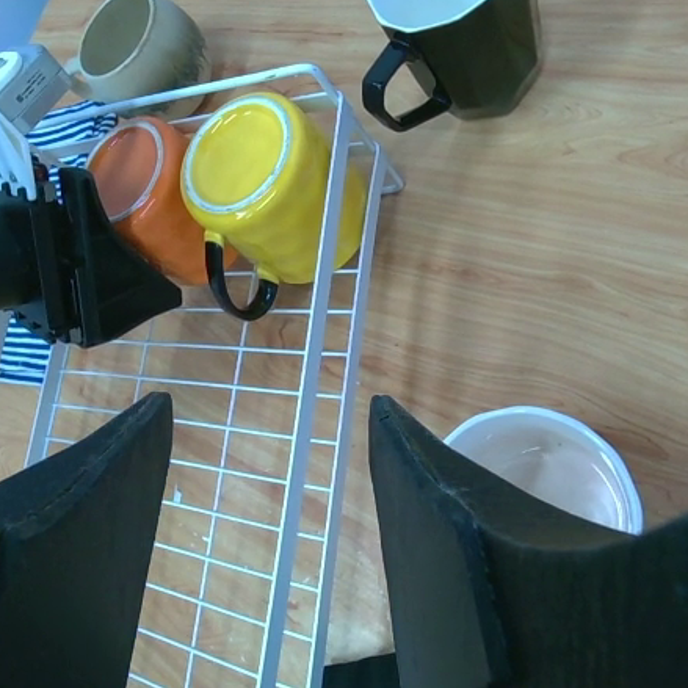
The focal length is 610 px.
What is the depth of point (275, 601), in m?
0.283
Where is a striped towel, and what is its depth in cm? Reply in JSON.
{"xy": [25, 353], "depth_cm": 56.3}
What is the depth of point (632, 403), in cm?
31.9
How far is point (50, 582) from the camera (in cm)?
7.7
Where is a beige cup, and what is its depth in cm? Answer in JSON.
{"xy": [154, 44], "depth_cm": 47.4}
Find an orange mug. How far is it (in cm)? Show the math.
Position in the image: (133, 165)
Edges: (132, 120), (157, 267)
Size in the image = √((157 - 132)² + (267 - 120)²) = 149 px
True size ≈ 9.1 cm
Depth = focal length × true size / size in the image = 610 × 9.1 / 149 = 37.3 cm
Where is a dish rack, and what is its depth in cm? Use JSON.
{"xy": [231, 635], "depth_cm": 39.8}
